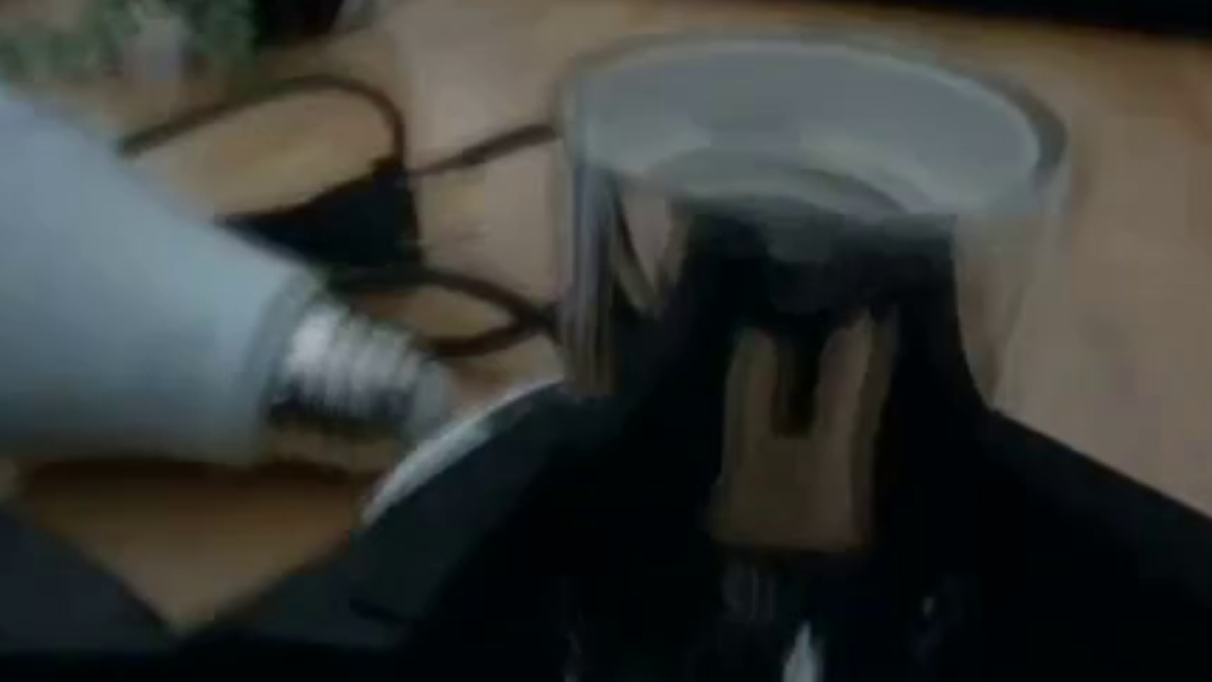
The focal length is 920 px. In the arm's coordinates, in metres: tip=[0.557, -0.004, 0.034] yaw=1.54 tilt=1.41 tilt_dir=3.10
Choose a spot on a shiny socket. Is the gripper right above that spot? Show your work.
Shiny socket: at (793, 300)
Where the gripper would land: (727, 638)
Offset right in the picture ≈ -0.001 m
Offset up in the picture ≈ -0.016 m (measured parallel to the ground, though from here the point appears above the landing spot)
Picture right, in the arm's axes = (cos(yaw), sin(yaw)) = (cos(1.54), sin(1.54)) = (0.031, 1.000)
Picture up, in the arm's axes = (-sin(yaw), cos(yaw)) = (-1.000, 0.031)
Move = offset right · picture right + offset up · picture up = -0.001 · (0.031, 1.000) + (-0.016) · (-1.000, 0.031) = (0.016, -0.001) m
Target = tip + move = (0.557, -0.004) + (0.016, -0.001) = (0.573, -0.005) m
Distance to move = √(0.016² + (-0.001)²) = 0.016 m
Lined up (within 0.02 m)? 0.016 < 0.02, so yes
